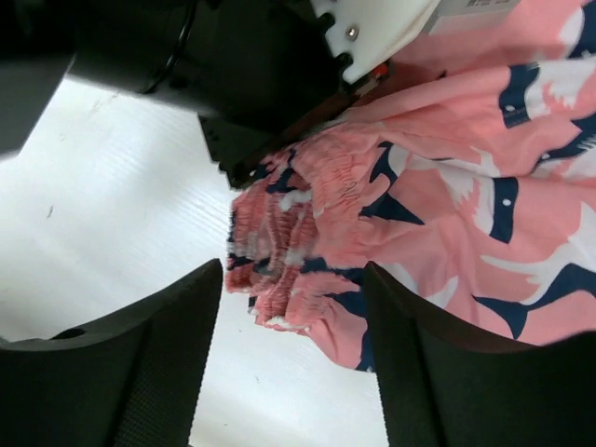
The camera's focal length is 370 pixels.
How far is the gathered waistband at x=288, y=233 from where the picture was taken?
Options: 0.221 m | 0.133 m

0.221 m

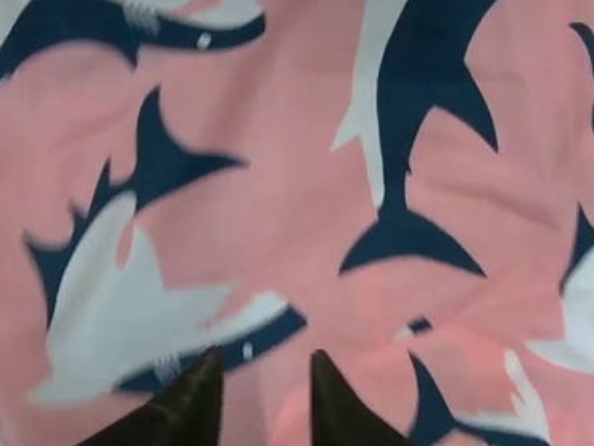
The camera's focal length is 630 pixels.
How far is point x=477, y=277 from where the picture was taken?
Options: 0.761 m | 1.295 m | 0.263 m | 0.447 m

0.263 m

